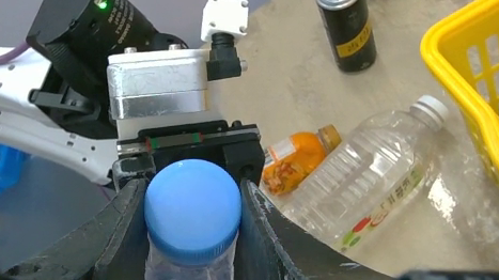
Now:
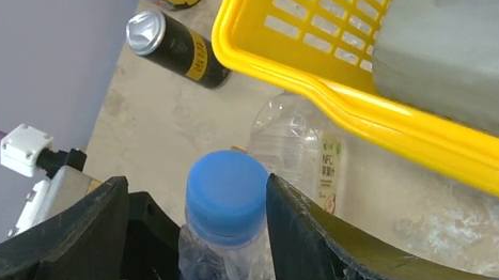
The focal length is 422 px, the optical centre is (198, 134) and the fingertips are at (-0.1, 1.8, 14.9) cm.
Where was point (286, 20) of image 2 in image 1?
[481, 59]
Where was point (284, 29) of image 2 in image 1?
[474, 63]
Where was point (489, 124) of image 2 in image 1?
out of view
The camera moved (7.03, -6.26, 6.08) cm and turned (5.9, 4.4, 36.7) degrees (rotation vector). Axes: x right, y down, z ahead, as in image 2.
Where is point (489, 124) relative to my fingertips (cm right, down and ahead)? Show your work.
Match in image 1: out of view, so can't triangulate
Estimated depth ≈ 30.4 cm
Right of the camera ≈ 21.3 cm
Down from the camera ≈ -0.8 cm
Offset = (right, down, depth) − fingertips = (21.3, -0.8, 30.4) − (-0.1, 1.8, 14.9) = (21.4, -2.6, 15.5) cm
Would closing now pinch that exact spot? no
